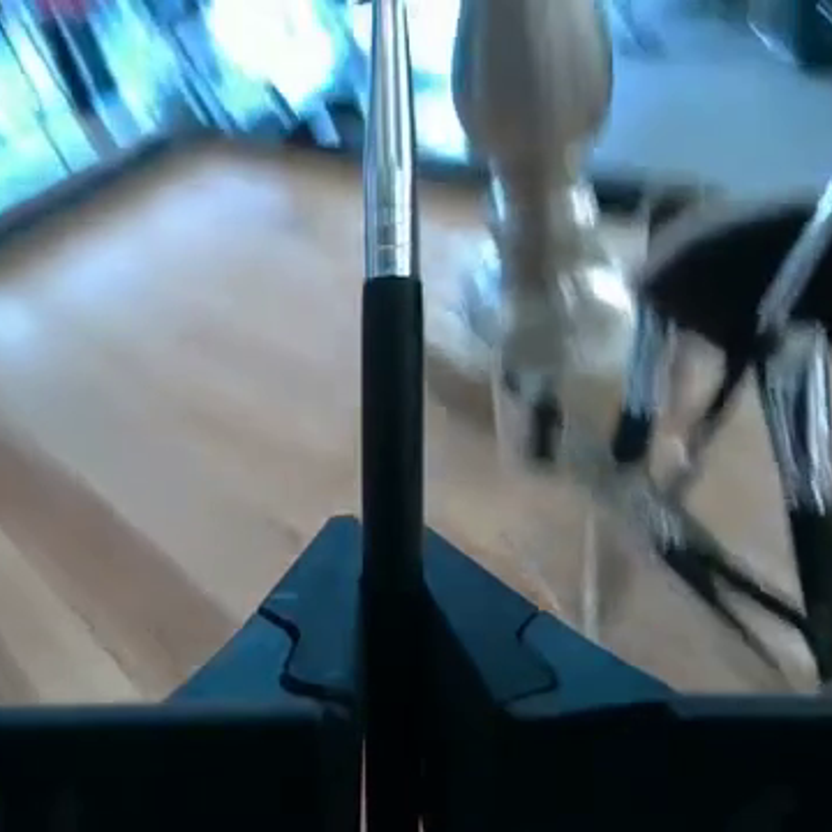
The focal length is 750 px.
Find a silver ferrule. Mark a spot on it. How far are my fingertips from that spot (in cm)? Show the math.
Where the fingertips would meet: at (384, 545), depth ≈ 10.9 cm
Silver ferrule: at (793, 370), depth ≈ 19.0 cm
Forward = object depth - fingertip depth = 19.0 - 10.9 = 8.1 cm
Right of the fingertips ≈ 11.3 cm
Down from the fingertips ≈ -3.0 cm
Distance = √(forward² + right² + down²) = √(8.1² + 11.3² + (-3.0)²) = 14.2 cm
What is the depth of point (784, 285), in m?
0.19
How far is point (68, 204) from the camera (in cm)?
65.5
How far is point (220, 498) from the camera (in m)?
0.34
